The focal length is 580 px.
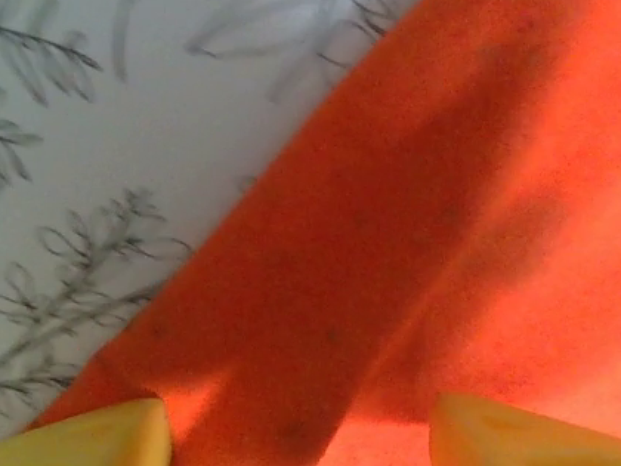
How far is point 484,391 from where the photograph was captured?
106 millimetres

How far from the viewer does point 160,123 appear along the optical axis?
74 millimetres

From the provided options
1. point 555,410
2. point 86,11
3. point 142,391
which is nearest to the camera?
point 86,11

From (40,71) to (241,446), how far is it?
0.063 m

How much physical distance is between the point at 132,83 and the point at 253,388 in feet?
0.162

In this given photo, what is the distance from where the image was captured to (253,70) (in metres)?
0.075

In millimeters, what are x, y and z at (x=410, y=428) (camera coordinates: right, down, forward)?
(17, 34, 103)

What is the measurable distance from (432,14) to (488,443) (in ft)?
0.186

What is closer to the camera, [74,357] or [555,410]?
[74,357]

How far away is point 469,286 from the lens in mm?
96

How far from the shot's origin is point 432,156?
84mm

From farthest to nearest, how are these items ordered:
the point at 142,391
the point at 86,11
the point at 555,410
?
1. the point at 555,410
2. the point at 142,391
3. the point at 86,11

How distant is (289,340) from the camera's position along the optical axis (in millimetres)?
89

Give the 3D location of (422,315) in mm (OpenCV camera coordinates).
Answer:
(18, 13, 95)

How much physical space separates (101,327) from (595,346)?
0.294 feet

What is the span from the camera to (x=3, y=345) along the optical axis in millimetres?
80

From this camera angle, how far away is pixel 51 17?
6.5 centimetres

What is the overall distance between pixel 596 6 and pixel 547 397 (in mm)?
71

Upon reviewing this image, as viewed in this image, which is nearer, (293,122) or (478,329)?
(293,122)

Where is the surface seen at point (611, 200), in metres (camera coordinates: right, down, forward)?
(0.051, -0.006, 0.099)

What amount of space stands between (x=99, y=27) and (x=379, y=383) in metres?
0.069

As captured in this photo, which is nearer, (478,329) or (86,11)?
(86,11)

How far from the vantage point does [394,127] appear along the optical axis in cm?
8.2
